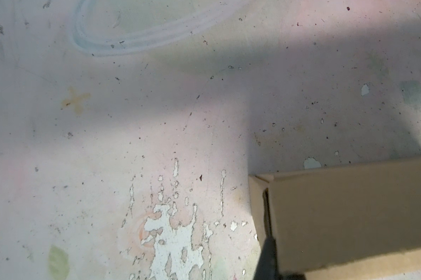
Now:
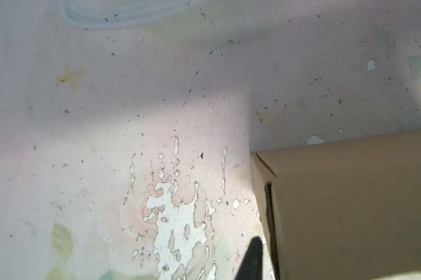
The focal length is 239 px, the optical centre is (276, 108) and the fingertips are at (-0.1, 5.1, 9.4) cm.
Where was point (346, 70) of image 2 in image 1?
[341, 94]
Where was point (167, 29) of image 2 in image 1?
[171, 55]
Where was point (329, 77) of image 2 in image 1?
[325, 101]
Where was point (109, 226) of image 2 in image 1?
[107, 249]
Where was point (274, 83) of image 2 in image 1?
[273, 107]
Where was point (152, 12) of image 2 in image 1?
[157, 39]
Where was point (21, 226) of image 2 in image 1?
[17, 249]
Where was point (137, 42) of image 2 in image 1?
[142, 67]
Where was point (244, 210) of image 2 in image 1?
[242, 232]
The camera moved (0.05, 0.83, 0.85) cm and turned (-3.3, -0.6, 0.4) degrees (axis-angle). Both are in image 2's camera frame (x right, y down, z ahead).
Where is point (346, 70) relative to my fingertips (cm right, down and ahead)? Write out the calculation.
Match in image 1: (341, 94)
Lens distortion: small, but non-square pixels can throw off triangulation
Estimated depth ≈ 25.4 cm
Right of the camera ≈ 7.4 cm
Down from the camera ≈ -3.8 cm
From the fingertips = (right, down, depth) - fingertips = (7.4, -3.8, 25.4) - (-0.1, 5.1, 9.4) = (7.5, -8.9, 16.0) cm
Between the fingers? no
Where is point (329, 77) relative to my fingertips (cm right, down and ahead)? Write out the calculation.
Match in image 1: (325, 101)
Lens distortion: small, but non-square pixels can throw off triangulation
Estimated depth ≈ 25.1 cm
Right of the camera ≈ 5.6 cm
Down from the camera ≈ -3.1 cm
From the fingertips = (right, down, depth) - fingertips = (5.6, -3.1, 25.1) - (-0.1, 5.1, 9.4) = (5.7, -8.2, 15.7) cm
Between the fingers? no
